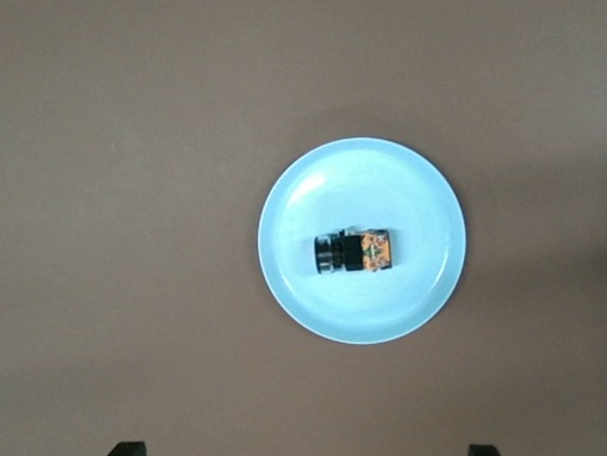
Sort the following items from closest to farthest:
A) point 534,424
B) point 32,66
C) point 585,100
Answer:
point 585,100
point 534,424
point 32,66

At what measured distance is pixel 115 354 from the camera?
1.793 ft

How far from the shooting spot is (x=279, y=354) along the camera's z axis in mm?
524

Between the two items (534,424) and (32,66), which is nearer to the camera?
(534,424)

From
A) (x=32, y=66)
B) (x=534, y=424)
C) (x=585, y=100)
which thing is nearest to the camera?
(x=585, y=100)

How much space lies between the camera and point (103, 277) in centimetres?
54.1

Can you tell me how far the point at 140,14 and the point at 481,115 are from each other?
1.042 feet

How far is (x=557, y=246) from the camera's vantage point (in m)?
0.478

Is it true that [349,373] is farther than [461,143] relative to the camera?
Yes

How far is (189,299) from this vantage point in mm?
531

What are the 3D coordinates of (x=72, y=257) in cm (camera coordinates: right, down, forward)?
(-22.4, 3.0, 54.3)

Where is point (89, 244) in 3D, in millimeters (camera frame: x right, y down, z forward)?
(-206, 17, 539)

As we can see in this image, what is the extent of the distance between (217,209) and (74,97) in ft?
0.550

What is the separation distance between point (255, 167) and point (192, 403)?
242 millimetres

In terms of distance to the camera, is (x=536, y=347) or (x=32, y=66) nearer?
(x=536, y=347)

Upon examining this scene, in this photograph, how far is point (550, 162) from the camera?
0.472 metres

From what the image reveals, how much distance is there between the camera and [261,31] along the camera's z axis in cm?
49.8

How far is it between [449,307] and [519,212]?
0.353 feet

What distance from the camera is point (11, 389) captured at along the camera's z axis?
56.6 cm

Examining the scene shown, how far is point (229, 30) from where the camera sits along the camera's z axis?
502 mm

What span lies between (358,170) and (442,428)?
0.261 meters

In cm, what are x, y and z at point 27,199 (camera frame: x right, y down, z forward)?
(-26.5, -2.6, 54.4)

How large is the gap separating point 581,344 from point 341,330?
0.225 metres
